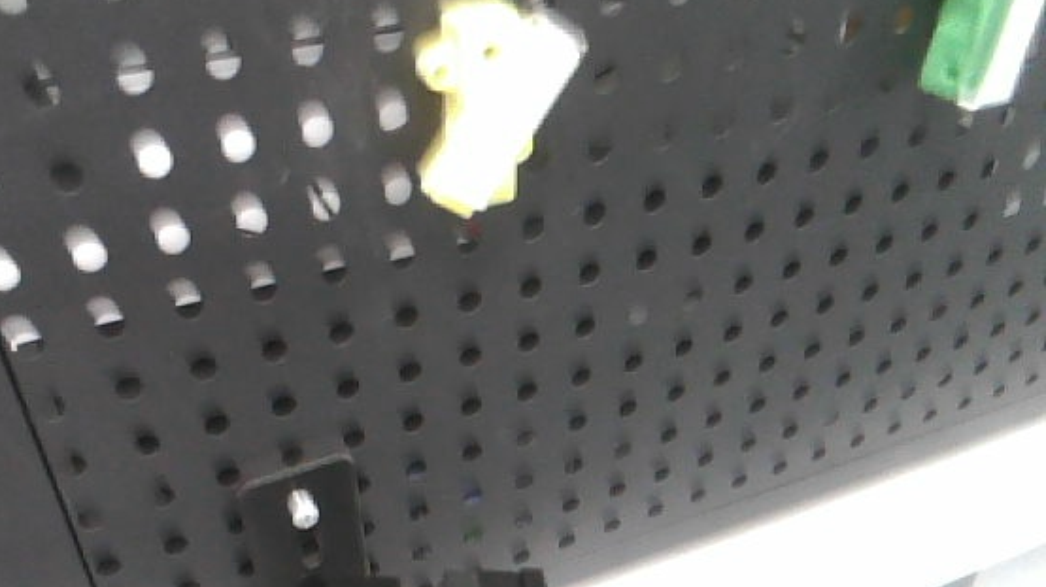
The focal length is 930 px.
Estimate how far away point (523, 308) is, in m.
0.23
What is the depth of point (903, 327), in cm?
28.4
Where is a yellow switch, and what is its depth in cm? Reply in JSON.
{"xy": [488, 100], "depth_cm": 17.8}
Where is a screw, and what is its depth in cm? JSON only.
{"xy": [303, 512], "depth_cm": 22.9}
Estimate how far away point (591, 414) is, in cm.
25.4
